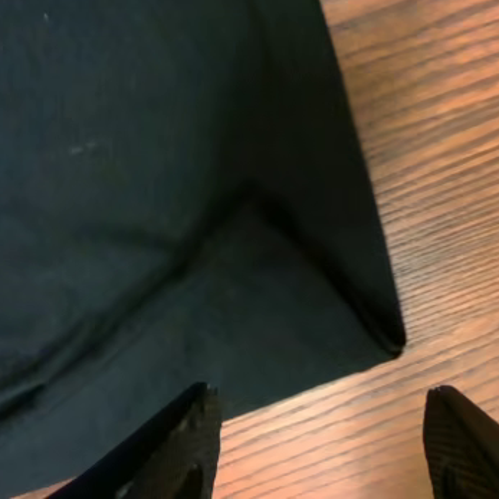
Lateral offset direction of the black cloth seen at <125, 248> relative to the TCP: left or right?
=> It's left for the black cloth seen at <125, 248>.
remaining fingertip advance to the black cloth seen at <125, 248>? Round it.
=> 0.09 metres ahead.
